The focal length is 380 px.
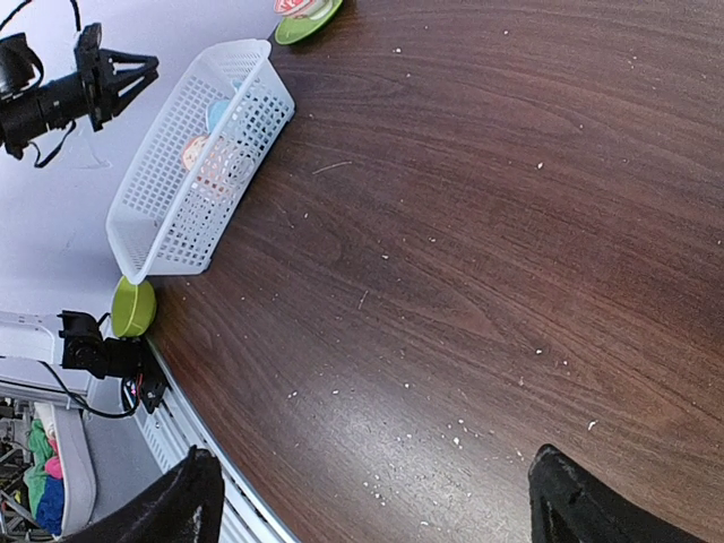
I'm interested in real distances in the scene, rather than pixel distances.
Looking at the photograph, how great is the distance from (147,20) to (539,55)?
646 millimetres

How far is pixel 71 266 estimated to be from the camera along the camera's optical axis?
0.588 metres

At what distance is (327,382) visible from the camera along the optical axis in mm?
345

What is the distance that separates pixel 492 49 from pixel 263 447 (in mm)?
488

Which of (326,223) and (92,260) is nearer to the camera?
(326,223)

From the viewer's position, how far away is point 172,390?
1.582 ft

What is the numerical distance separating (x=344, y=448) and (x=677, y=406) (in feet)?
0.886

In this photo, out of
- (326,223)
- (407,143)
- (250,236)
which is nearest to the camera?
(407,143)

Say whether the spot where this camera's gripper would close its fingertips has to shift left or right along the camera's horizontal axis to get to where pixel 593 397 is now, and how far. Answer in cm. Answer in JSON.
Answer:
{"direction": "right", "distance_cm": 15.3}

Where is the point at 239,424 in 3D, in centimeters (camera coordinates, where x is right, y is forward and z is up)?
(-14.5, 39.3, -17.5)

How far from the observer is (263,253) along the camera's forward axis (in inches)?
17.50

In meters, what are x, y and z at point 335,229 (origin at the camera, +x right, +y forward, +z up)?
(-0.033, 0.391, 0.041)

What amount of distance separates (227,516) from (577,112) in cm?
55.6

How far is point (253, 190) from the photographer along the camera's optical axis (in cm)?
49.3

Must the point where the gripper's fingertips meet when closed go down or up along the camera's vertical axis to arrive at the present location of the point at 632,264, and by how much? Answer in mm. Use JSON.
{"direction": "up", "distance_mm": 58}

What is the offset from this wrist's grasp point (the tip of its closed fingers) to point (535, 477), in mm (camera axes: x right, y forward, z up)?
(43, -6, -1)

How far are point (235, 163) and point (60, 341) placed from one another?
351 mm

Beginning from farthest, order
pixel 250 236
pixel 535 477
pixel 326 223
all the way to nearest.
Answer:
pixel 250 236, pixel 326 223, pixel 535 477

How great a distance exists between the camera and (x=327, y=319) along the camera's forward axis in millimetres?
365

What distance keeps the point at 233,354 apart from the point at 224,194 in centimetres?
20.3

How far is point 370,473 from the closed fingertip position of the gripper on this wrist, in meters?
0.236

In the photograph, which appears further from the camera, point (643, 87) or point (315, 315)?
point (315, 315)

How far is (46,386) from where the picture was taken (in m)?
0.590

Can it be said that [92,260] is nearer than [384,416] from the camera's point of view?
No

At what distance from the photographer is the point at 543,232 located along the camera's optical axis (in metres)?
0.275

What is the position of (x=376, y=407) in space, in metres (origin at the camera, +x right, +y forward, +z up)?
(0.007, 0.311, -0.117)

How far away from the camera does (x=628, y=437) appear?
200 millimetres
